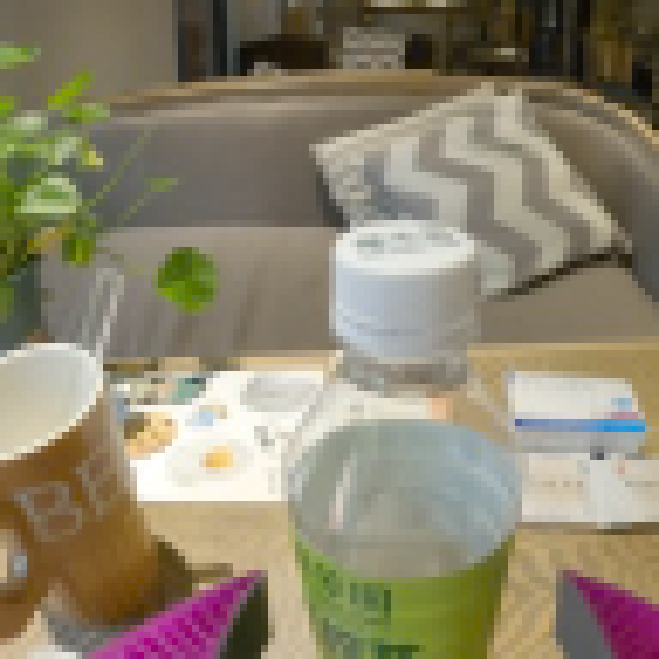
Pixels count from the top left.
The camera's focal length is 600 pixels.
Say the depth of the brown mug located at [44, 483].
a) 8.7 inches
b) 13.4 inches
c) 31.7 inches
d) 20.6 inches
a) 8.7 inches
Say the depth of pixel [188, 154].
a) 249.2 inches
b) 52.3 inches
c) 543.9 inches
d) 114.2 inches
b) 52.3 inches
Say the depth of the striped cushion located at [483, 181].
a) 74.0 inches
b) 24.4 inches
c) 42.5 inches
c) 42.5 inches
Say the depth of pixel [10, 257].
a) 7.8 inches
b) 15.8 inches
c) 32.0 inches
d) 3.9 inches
b) 15.8 inches
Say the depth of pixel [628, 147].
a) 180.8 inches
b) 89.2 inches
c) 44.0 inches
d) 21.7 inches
c) 44.0 inches
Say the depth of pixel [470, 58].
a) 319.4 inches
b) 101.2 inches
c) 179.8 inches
c) 179.8 inches
